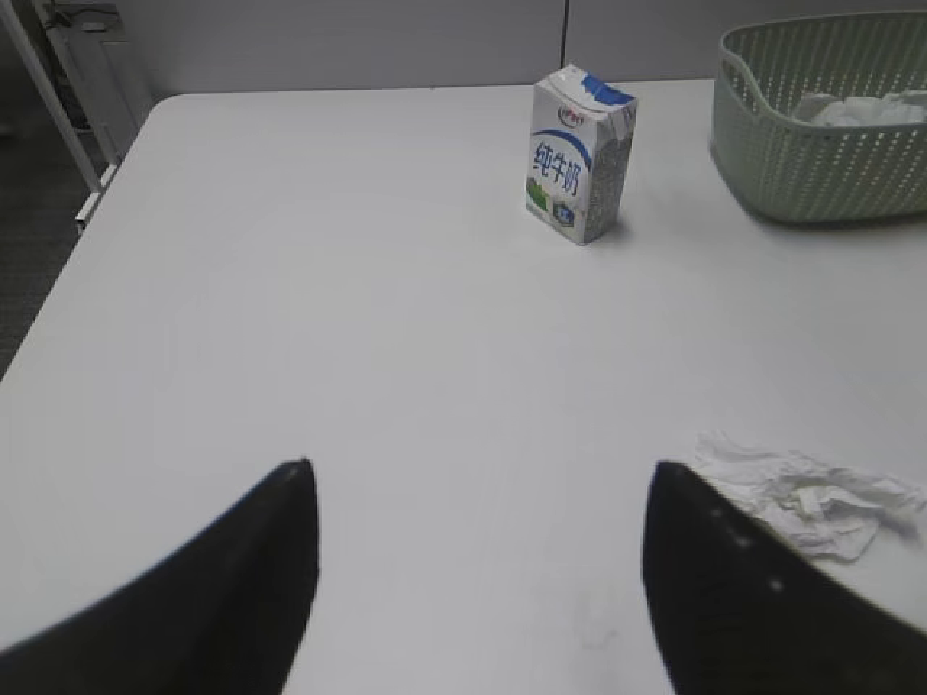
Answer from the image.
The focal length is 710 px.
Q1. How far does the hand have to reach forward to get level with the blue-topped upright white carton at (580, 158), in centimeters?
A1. roughly 38.3cm

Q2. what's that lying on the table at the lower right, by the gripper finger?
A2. a crumpled white tissue

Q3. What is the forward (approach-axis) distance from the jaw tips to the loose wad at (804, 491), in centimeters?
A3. roughly 21.3cm

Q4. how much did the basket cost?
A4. i can't tell the basket's price from a photo.

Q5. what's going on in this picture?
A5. a gripper's two dark fingers reach over a white table that has a milk carton, a crumpled white tissue and a grey-green basket with white stuff in it.

